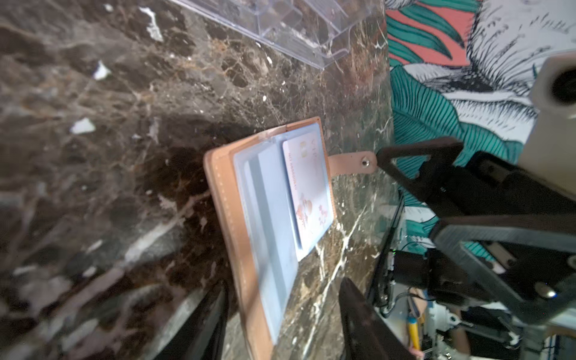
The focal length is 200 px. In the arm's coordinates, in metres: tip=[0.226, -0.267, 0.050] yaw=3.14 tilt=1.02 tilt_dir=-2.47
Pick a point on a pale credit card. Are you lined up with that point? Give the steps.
Pale credit card: pixel (302, 149)
Where the gripper would land if it went straight down: (261, 284)
Gap right in the picture ≈ 0.065 m
Gap up in the picture ≈ 0.077 m
Picture right, in the arm's axes = (cos(yaw), sin(yaw)) = (cos(3.14), sin(3.14)) = (-1.000, 0.002)
Picture up, in the arm's axes = (-sin(yaw), cos(yaw)) = (-0.002, -1.000)
Move = gap right × picture right + gap up × picture up = 0.065 × (-1.000, 0.002) + 0.077 × (-0.002, -1.000) = (-0.065, -0.077) m
New position = tip + move = (0.226, -0.267) + (-0.065, -0.077) = (0.161, -0.344) m
Length of the move = √((-0.065)² + (-0.077)²) = 0.101 m
Lined up (within 0.02 m)? 0.101 ≥ 0.02, so no
